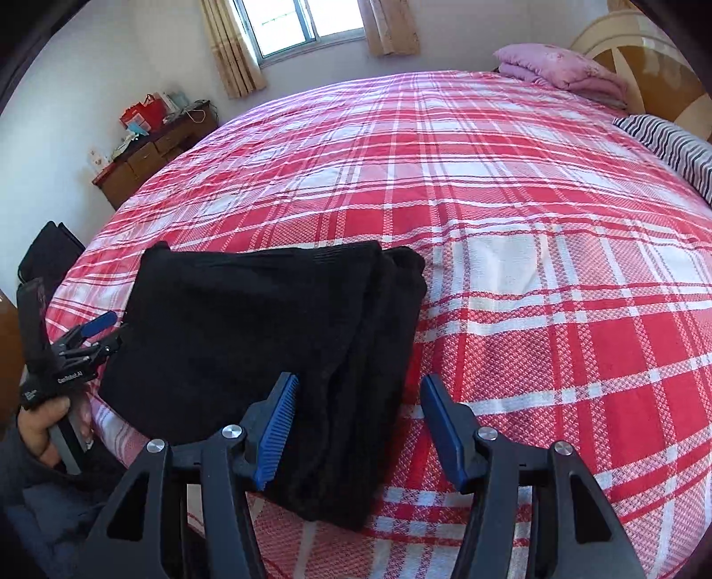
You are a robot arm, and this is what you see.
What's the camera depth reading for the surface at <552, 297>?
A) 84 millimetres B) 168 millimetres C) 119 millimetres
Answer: C) 119 millimetres
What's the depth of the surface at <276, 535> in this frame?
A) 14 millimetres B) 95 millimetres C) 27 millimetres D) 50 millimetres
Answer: B) 95 millimetres
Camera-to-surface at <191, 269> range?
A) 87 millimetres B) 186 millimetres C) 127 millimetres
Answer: B) 186 millimetres
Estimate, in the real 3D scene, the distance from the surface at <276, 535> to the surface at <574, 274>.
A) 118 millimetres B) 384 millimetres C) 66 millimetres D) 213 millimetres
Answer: D) 213 millimetres
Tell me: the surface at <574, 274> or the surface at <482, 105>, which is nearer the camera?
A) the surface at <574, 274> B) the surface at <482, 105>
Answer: A) the surface at <574, 274>
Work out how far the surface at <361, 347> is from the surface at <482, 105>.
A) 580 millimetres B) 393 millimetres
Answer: A) 580 millimetres
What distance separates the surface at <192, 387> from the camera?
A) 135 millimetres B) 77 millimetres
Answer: A) 135 millimetres
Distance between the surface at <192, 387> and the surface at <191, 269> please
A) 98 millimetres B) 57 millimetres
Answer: A) 98 millimetres
